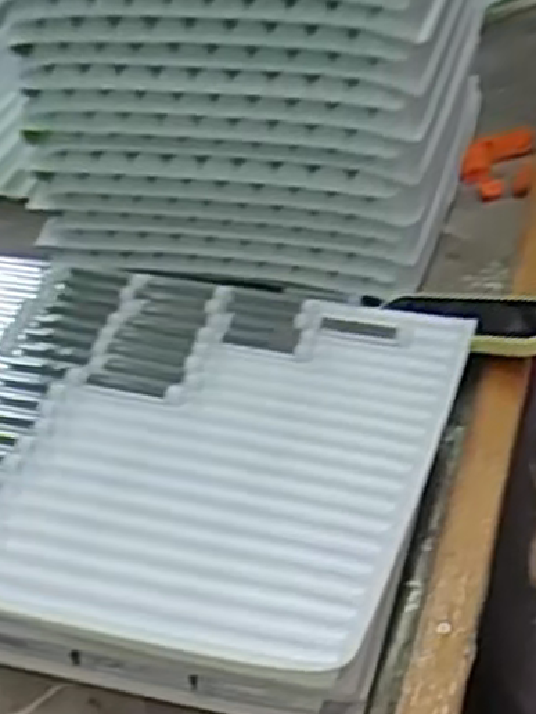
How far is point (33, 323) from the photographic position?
2.349 feet

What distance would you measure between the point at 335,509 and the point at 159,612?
0.119 metres

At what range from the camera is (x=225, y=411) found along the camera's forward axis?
642 mm

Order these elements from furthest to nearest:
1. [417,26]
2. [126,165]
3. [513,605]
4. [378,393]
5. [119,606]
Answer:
[513,605]
[126,165]
[417,26]
[378,393]
[119,606]

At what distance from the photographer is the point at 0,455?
60.0 centimetres

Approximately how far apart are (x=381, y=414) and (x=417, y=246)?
22.6 cm

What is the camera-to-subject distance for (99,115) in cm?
82.3

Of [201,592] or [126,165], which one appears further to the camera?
[126,165]

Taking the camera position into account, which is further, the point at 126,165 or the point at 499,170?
the point at 499,170

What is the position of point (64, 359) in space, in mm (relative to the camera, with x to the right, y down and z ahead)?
(-133, 1, 687)

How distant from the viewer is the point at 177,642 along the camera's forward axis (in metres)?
0.484

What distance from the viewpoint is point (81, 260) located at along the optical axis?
2.969 feet

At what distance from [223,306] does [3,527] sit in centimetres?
24.3

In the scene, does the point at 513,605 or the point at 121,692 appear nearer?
the point at 121,692

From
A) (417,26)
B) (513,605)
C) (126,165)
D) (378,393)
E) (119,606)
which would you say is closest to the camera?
(119,606)

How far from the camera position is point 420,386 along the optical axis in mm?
664

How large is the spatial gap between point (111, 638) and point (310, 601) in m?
0.097

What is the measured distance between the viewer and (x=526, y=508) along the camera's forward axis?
0.958 metres

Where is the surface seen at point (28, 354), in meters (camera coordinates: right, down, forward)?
(-0.157, -0.001, 0.688)

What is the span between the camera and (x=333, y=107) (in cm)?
77.6

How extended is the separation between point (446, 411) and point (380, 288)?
0.221 m

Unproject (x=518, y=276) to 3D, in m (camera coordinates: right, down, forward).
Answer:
(0.208, -0.067, 0.899)

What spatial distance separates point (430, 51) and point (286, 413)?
289 millimetres
